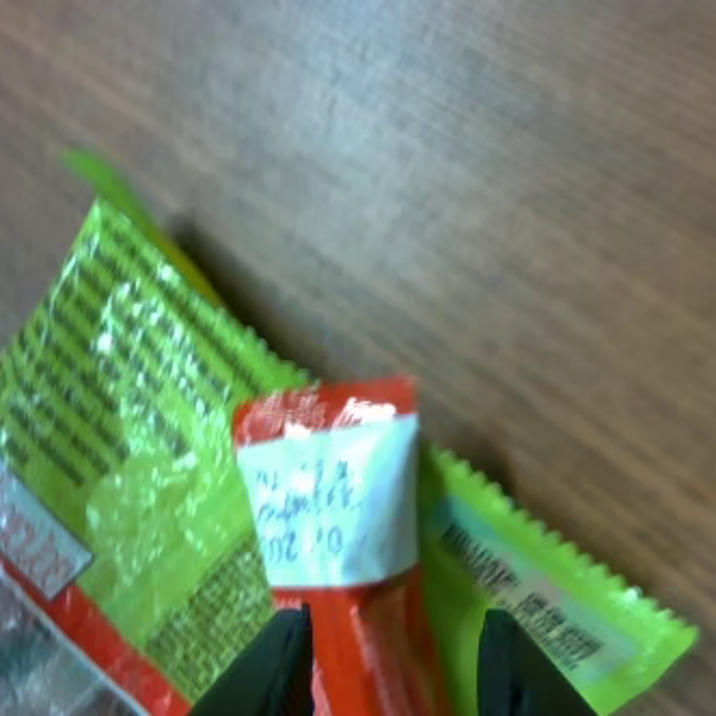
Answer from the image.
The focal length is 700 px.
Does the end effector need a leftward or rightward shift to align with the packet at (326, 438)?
Left, as far as I can tell.
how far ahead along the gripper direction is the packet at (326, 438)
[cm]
2.3cm along the approach axis.
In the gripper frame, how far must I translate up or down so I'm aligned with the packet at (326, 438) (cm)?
Nudge it 1.9cm up.
